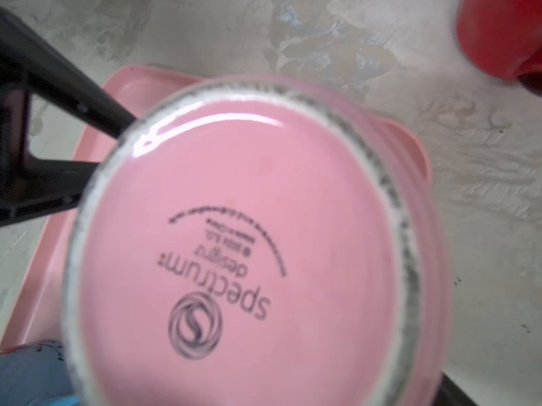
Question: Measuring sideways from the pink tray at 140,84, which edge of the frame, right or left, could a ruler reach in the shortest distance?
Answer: left

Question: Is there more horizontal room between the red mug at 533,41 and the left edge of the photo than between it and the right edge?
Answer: yes

